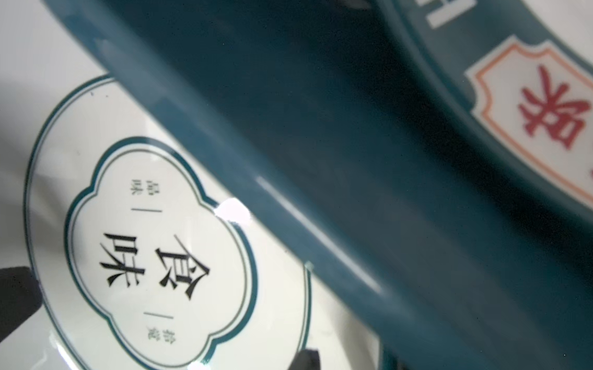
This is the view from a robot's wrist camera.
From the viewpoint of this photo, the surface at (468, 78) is 66 millimeters away.
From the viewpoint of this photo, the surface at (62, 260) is 165 millimeters away.
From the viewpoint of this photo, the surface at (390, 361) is 112 millimeters away.
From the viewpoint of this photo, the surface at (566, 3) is 64 millimeters away.
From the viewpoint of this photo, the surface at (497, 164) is 65 millimeters away.
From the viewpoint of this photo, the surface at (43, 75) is 145 millimeters away.
